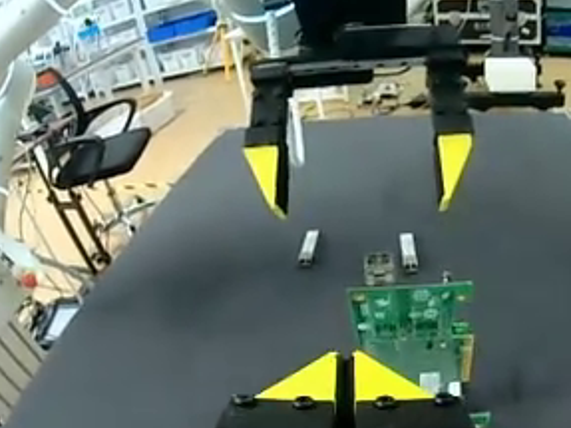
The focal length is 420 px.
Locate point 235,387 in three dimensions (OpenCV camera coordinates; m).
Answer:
(-0.048, 0.152, 0.349)

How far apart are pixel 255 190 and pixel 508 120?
1.427 feet

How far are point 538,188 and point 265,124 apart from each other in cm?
40.2

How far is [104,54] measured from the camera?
3130mm

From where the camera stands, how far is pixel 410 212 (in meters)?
0.49

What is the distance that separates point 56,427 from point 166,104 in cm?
338.0

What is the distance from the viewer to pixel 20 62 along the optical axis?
2.188 feet

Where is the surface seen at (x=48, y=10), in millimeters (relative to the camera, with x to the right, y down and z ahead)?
(-426, -338, 581)

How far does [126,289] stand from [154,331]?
9.6 cm

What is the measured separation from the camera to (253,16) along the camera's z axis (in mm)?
401

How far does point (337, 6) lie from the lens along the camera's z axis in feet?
0.73

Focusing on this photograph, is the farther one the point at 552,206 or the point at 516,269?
the point at 552,206

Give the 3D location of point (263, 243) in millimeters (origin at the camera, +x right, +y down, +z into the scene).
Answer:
(-27, 36, 514)

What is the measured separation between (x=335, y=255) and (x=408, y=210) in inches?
4.49

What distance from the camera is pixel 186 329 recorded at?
1.384 feet

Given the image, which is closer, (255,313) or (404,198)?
(255,313)

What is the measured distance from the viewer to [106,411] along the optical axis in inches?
13.83

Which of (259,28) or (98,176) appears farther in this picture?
(98,176)

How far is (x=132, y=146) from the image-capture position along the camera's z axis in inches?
70.66

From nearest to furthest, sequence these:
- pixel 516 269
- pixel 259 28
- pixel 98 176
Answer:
pixel 516 269 < pixel 259 28 < pixel 98 176

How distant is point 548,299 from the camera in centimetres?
33.2

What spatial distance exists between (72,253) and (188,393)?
2043 mm

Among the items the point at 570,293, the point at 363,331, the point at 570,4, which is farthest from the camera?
the point at 570,4
